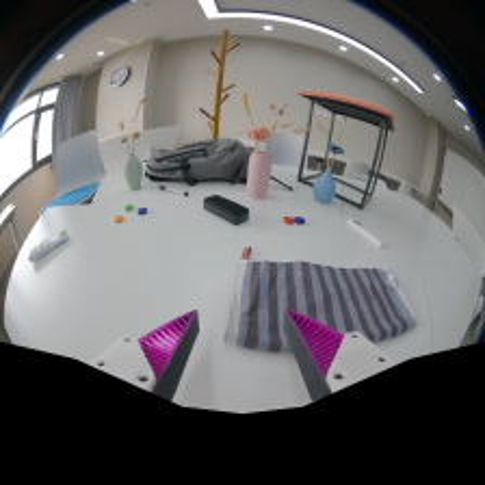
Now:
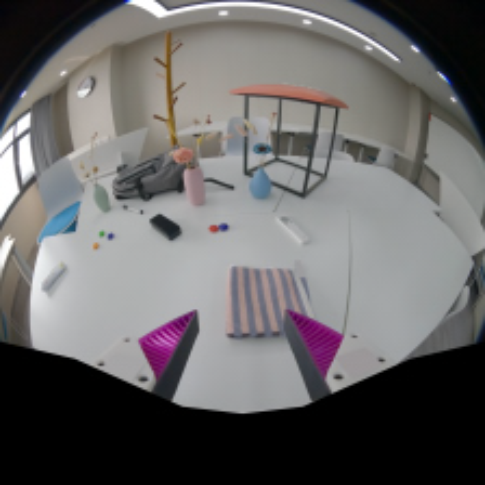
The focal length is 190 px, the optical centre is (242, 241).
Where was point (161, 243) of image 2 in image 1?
[220, 227]
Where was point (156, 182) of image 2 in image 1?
[207, 167]
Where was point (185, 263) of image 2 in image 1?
[262, 250]
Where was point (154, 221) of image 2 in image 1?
[213, 201]
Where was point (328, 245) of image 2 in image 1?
[398, 251]
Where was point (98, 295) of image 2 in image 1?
[115, 279]
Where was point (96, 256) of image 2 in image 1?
[118, 230]
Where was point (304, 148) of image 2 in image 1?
hidden
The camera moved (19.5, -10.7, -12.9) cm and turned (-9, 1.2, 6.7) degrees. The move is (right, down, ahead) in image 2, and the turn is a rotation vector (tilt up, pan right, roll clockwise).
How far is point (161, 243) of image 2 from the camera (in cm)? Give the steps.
Same point in image 1: (220, 227)
Lens distortion: too large to triangulate
Depth by eye ≈ 57.4 cm
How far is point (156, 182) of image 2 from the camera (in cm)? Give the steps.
Same point in image 1: (207, 167)
Lens distortion: too large to triangulate
Depth by eye ≈ 75.4 cm
